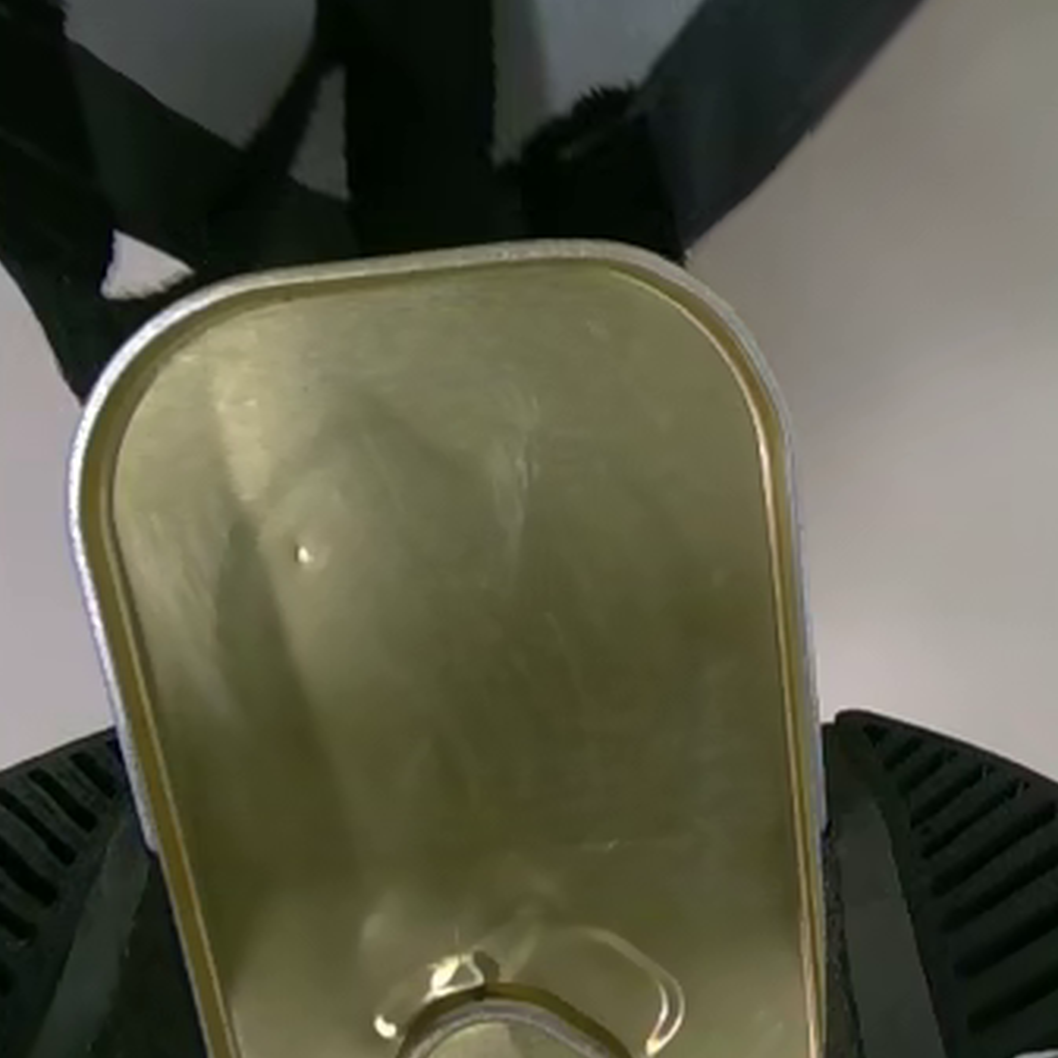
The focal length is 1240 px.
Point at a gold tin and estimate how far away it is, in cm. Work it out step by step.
Position in the image: (437, 538)
Edge pixels: (151, 844), (815, 761)
Apparent size = sqrt((815 - 151)**2 + (844 - 761)**2) = 669 px
True size ~ 5.4 cm
Distance = focal length * true size / apparent size = 1240 * 5.4 / 669 = 10.0 cm
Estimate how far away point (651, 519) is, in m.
0.099
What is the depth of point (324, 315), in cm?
9.5
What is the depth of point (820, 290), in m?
0.271
